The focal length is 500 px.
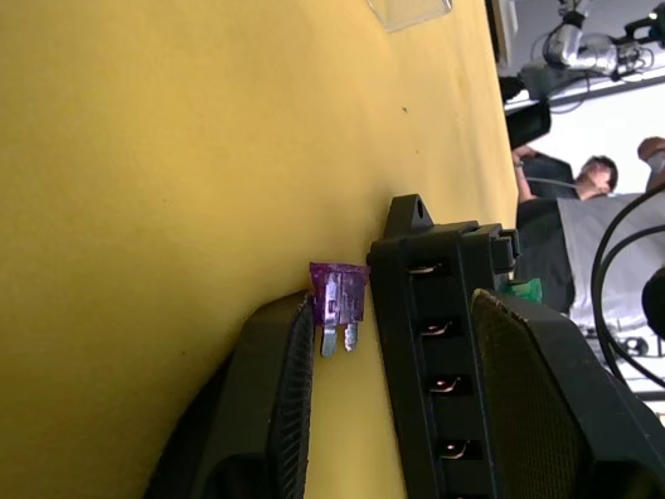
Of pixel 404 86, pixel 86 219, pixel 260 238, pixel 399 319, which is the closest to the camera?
pixel 86 219

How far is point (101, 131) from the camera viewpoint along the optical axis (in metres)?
0.07

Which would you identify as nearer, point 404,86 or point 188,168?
point 188,168

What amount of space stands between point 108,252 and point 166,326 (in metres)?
0.01

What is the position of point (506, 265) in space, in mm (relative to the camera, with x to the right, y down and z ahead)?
(45, 4, 125)

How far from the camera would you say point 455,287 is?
4.98 inches

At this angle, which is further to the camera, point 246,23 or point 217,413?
point 246,23

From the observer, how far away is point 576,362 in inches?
2.59

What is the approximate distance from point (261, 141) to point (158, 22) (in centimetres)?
2.8

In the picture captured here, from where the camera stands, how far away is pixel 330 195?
12.1cm

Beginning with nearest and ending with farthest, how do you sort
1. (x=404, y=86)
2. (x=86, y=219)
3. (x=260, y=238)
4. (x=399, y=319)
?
1. (x=86, y=219)
2. (x=260, y=238)
3. (x=399, y=319)
4. (x=404, y=86)

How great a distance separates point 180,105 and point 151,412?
0.155ft

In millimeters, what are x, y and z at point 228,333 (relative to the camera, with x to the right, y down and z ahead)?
(-17, 14, 83)

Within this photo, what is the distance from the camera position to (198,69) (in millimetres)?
85

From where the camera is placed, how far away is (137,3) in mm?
76

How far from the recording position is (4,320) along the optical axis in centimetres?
5.6

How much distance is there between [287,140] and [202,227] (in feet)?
0.11

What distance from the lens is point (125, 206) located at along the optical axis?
0.07 metres

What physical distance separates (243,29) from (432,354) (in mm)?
90

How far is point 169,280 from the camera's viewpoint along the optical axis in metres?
0.07

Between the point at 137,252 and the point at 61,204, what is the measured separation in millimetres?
12

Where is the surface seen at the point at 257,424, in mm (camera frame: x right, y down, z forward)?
(-9, 22, 62)

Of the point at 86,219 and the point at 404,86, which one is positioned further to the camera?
the point at 404,86
